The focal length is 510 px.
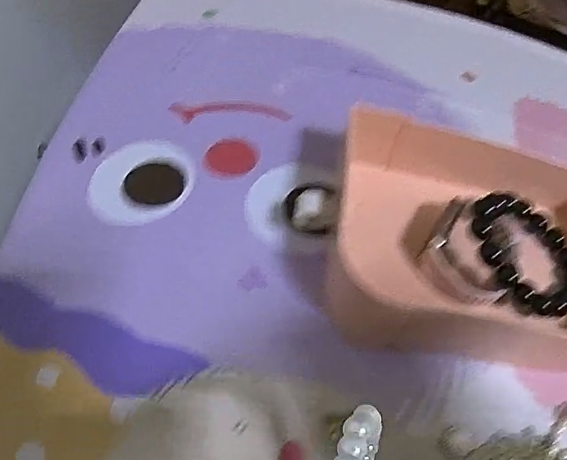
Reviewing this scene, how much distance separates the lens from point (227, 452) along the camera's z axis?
22.4cm

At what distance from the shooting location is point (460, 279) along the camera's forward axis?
267mm

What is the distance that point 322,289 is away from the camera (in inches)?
11.00

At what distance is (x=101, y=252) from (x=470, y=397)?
22.1 cm

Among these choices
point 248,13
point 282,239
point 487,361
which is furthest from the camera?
point 248,13

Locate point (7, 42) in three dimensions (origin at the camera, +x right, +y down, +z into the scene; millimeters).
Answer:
(-512, -385, 823)

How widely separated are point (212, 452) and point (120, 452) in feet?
0.150

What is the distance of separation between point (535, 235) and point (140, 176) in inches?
10.20

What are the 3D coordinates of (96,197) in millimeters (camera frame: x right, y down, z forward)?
(-115, -25, 307)

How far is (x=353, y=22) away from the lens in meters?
0.447

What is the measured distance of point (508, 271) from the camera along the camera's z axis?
261 millimetres

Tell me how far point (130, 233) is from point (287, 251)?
3.64 inches

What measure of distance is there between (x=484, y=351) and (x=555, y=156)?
211 mm

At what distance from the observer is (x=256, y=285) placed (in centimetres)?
27.8

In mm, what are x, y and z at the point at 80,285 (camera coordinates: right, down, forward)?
(-113, 26, 271)

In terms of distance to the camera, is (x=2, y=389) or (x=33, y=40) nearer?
(x=2, y=389)

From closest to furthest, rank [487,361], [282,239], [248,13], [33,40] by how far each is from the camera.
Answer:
[487,361]
[282,239]
[248,13]
[33,40]

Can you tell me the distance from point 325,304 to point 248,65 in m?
0.216

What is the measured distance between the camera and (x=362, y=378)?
0.251 meters

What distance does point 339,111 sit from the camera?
1.209ft

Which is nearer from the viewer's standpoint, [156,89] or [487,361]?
[487,361]

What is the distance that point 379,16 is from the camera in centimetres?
46.0

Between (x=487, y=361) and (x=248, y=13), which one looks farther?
(x=248, y=13)
